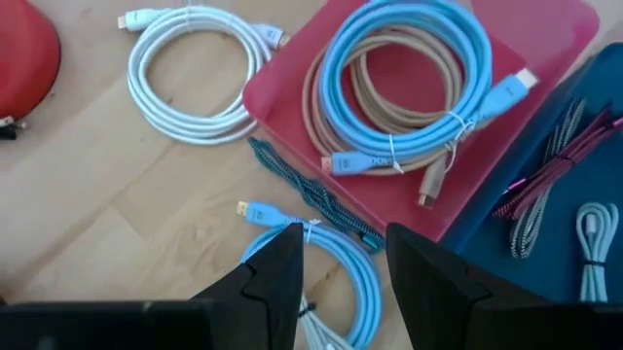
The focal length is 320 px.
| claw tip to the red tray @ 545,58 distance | 32.6 centimeters. |
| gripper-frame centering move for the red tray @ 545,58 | 21.8 centimeters to the right, then 6.1 centimeters up. |
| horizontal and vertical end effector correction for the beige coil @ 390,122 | 6.2 centimeters to the right, then 0.2 centimeters up. |
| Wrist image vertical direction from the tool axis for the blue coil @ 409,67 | Up. |
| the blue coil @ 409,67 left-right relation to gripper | Right. |
